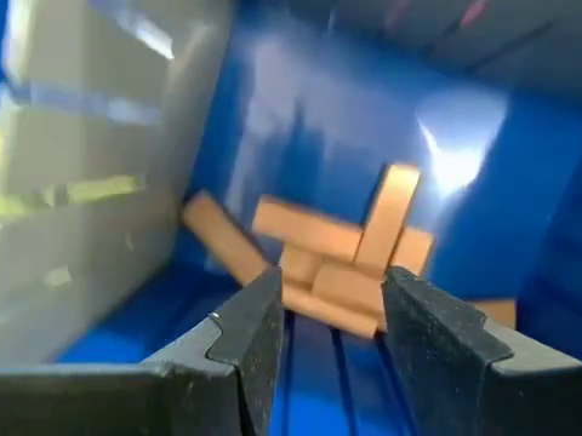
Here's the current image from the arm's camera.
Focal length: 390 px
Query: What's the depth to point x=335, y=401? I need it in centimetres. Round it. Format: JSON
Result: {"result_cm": 19}
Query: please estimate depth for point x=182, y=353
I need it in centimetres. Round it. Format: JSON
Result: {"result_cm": 6}
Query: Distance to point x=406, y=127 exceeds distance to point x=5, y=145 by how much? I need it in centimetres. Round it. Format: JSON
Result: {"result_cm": 16}
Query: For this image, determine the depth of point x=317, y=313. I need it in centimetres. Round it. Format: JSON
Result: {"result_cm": 26}
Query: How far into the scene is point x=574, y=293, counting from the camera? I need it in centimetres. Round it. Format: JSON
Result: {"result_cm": 24}
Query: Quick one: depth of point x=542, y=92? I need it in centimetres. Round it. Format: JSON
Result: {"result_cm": 25}
